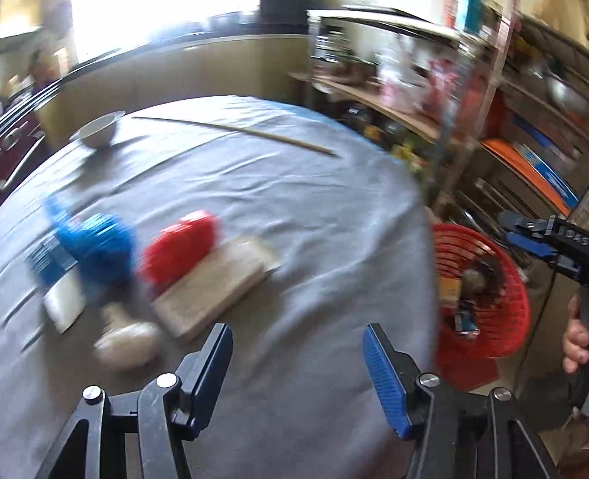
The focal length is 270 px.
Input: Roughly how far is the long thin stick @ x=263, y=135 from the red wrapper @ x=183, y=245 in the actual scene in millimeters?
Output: ~306 millimetres
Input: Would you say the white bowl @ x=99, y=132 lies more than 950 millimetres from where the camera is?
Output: no
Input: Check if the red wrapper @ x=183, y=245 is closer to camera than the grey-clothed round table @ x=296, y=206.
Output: yes
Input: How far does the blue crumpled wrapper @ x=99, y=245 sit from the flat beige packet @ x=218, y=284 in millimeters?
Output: ~123 millimetres
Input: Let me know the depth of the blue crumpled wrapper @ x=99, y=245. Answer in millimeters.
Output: ~199 millimetres
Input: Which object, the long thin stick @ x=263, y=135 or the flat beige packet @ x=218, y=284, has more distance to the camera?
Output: the long thin stick
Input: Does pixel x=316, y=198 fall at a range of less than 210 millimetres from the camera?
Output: no
